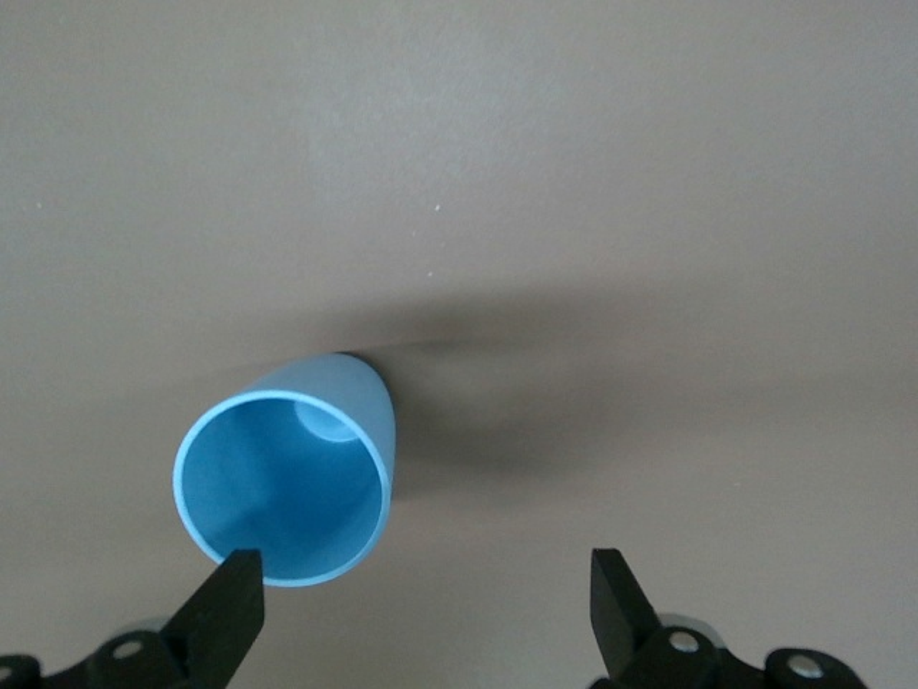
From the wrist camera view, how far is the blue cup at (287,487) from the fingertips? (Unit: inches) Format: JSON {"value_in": 5.3}
